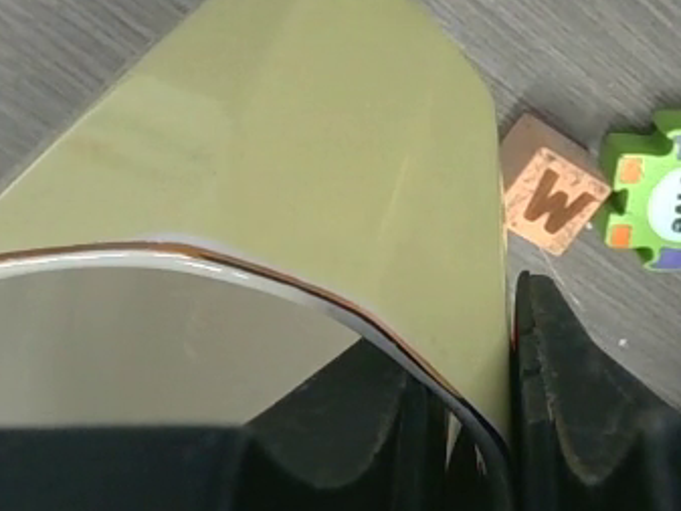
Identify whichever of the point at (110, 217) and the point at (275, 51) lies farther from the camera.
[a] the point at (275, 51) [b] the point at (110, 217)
a

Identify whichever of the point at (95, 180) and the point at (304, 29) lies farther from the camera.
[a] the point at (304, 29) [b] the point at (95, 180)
a

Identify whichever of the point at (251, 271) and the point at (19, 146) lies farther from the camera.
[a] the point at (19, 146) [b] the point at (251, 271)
a

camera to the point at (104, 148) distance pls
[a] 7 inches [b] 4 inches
b

